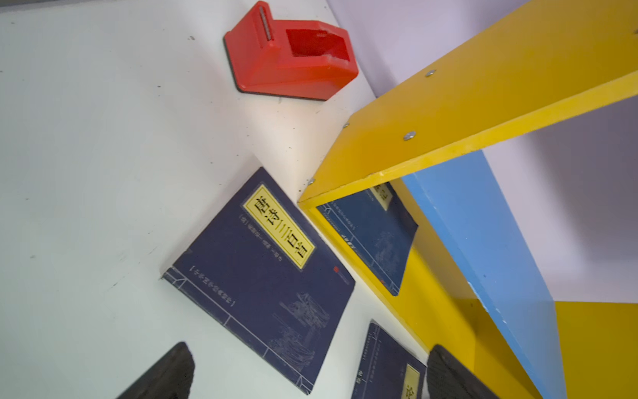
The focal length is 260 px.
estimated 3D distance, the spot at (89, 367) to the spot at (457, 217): 32.7 cm
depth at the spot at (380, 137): 29.0 cm
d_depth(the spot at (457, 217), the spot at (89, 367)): 10.6 cm
